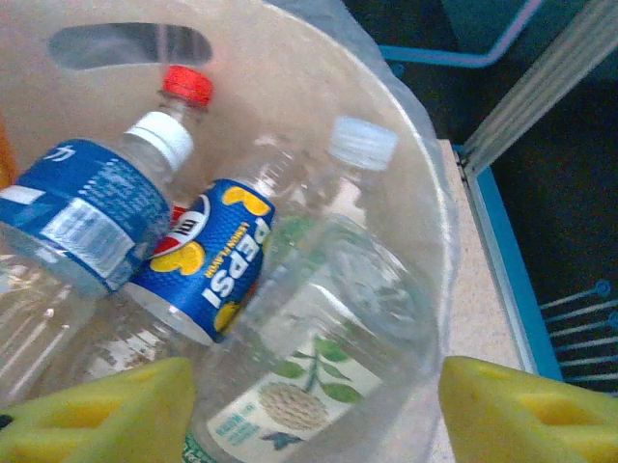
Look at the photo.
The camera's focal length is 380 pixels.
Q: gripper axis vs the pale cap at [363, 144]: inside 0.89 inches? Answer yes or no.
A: no
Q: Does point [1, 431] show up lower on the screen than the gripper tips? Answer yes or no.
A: yes
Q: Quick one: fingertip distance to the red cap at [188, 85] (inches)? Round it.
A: 8 inches
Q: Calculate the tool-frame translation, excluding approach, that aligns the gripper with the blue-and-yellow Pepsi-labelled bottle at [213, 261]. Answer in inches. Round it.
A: 2 inches to the left, 1 inch down
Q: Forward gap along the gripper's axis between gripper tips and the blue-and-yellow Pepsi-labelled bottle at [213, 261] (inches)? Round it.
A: 4 inches
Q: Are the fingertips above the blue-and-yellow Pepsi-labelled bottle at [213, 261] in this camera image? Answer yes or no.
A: no
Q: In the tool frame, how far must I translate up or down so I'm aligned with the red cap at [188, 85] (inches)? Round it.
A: 2 inches up
